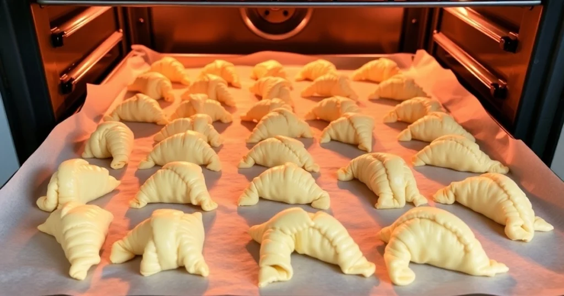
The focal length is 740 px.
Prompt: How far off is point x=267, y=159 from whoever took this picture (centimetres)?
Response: I'd say 64.5 centimetres.

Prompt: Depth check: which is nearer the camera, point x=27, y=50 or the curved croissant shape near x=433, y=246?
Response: The curved croissant shape near x=433, y=246, I think.

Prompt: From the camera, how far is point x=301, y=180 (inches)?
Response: That's 23.3 inches.

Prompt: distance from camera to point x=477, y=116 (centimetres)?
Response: I'd say 71.3 centimetres.

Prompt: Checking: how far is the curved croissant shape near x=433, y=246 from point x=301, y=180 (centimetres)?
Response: Straight line: 12.3 centimetres.

